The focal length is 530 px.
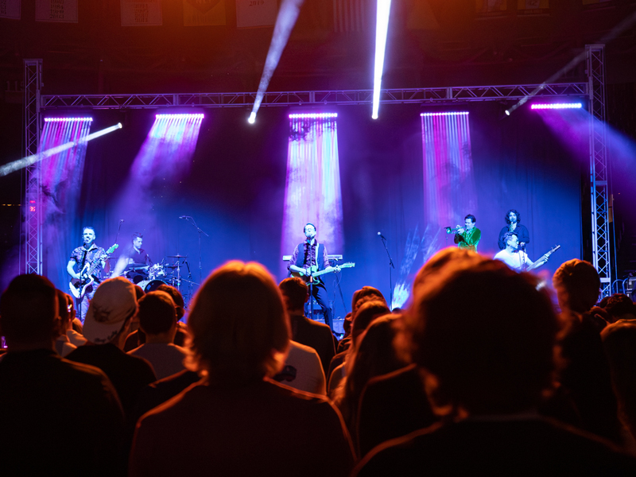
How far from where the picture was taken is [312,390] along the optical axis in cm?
248

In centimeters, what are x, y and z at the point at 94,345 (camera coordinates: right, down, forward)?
(-93, 45, 220)

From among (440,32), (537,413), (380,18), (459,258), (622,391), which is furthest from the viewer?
(440,32)

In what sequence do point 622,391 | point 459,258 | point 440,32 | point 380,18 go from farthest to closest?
point 440,32
point 380,18
point 622,391
point 459,258

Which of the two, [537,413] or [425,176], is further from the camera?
[425,176]

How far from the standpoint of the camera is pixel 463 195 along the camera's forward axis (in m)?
11.1

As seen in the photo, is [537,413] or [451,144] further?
[451,144]

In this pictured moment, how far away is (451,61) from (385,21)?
3485mm

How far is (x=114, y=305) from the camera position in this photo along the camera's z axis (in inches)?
92.6

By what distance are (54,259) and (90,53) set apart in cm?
475

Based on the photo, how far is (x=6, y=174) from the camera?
38.6 ft

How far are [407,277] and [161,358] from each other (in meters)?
8.93

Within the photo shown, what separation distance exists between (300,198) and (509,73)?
5868 mm

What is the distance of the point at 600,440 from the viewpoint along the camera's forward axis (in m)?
0.81

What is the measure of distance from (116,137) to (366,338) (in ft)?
34.8

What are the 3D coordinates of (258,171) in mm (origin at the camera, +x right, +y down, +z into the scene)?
(-1287, -1460, 11430)

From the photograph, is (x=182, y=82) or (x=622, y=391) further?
(x=182, y=82)

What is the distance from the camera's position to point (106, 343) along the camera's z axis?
2.19 meters

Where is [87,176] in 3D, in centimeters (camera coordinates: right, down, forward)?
(-491, -133, 1118)

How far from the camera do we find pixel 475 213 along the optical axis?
11.1m

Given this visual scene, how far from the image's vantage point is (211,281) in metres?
1.30

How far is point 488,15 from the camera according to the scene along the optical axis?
11.3 m

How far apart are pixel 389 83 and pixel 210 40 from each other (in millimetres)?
4274
